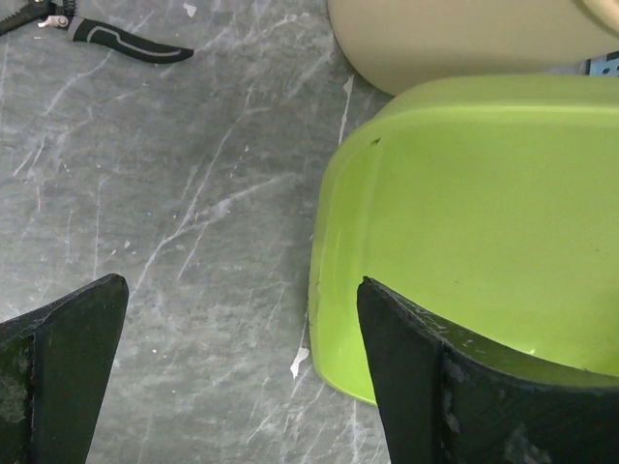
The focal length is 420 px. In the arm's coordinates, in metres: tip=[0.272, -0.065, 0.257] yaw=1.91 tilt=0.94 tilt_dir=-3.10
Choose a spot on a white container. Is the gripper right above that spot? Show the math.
White container: at (413, 41)
Where the gripper would land: (147, 251)
Error right in the image ≈ 0.202 m
Error up in the image ≈ 0.183 m
Image right, in the arm's axes = (cos(yaw), sin(yaw)) = (cos(1.91), sin(1.91)) = (-0.333, 0.943)
Image up, in the arm's axes = (-sin(yaw), cos(yaw)) = (-0.943, -0.333)
Move = error right × image right + error up × image up = 0.202 × (-0.333, 0.943) + 0.183 × (-0.943, -0.333) = (-0.240, 0.130) m
New position = tip + move = (0.272, -0.065) + (-0.240, 0.130) = (0.032, 0.065) m
Length of the move = √((-0.240)² + 0.130²) = 0.273 m
Lined up (within 0.02 m)? 0.273 ≥ 0.02, so no
